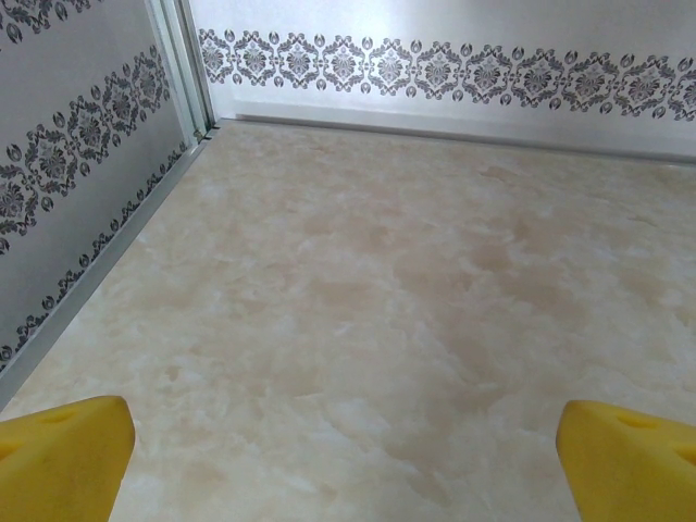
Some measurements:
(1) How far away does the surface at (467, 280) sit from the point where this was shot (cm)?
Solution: Maybe 39 cm.
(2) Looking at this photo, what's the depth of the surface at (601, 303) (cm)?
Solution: 37 cm.
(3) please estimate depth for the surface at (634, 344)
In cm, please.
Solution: Approximately 34 cm.
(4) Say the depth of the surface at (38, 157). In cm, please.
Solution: 39 cm, roughly.
